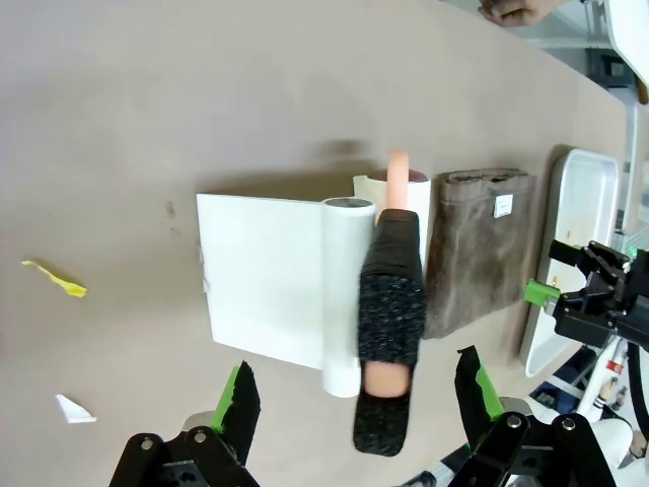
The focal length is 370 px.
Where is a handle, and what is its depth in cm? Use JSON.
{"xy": [390, 305], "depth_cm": 10.7}
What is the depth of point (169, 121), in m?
0.188
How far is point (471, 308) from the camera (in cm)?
38.0
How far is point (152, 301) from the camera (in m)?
0.214
